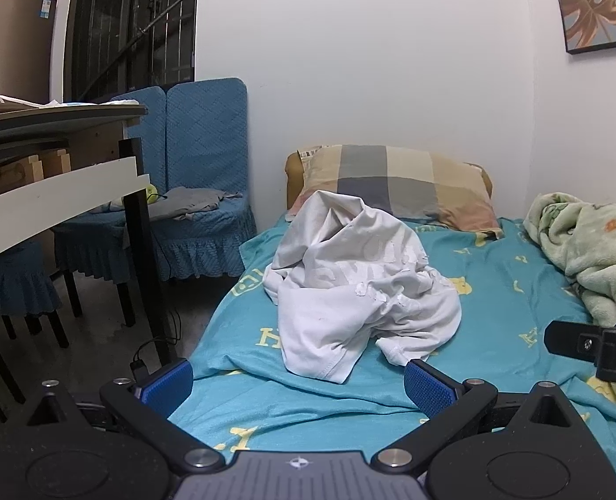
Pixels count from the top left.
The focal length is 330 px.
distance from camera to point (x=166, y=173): 52.4 inches.
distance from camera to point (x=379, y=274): 18.4 inches.
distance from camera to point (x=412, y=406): 11.9 inches.
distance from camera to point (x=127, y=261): 40.2 inches.
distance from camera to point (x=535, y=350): 15.4 inches.
